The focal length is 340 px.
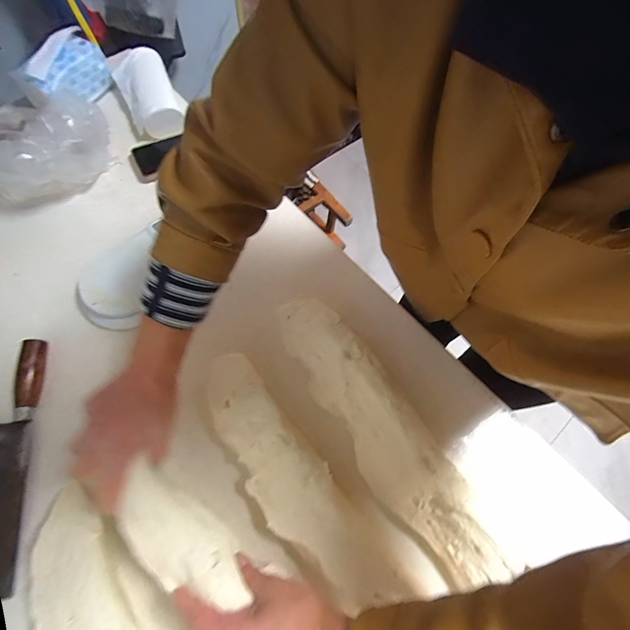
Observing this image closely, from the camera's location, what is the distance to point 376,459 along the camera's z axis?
1.346 ft

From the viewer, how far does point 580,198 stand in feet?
0.519

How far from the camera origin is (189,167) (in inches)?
11.03

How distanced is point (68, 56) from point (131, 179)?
0.218 metres

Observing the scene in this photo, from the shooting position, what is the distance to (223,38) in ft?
3.436

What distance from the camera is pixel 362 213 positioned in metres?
1.441

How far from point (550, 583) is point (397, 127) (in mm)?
311

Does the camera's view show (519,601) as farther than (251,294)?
No

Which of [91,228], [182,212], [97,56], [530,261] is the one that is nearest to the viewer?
[530,261]

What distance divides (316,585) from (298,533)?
61 mm

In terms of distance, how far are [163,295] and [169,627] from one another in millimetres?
368

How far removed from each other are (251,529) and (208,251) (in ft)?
1.100

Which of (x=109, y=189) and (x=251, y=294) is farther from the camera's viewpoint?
(x=109, y=189)

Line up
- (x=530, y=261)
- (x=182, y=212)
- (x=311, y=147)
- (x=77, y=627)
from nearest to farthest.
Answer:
(x=530, y=261) → (x=311, y=147) → (x=182, y=212) → (x=77, y=627)

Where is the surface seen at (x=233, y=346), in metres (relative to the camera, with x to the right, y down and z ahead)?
(-0.119, 0.046, 0.492)

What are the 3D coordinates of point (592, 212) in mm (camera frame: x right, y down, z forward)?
(127, -47, 154)

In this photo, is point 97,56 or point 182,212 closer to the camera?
point 182,212

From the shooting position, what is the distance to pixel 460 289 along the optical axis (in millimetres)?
284

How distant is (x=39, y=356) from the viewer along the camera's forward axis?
45.5cm

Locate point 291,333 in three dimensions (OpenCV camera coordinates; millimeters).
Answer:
(-33, 26, 470)

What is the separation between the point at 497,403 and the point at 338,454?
0.754ft

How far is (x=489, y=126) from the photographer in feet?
0.613

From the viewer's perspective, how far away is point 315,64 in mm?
225
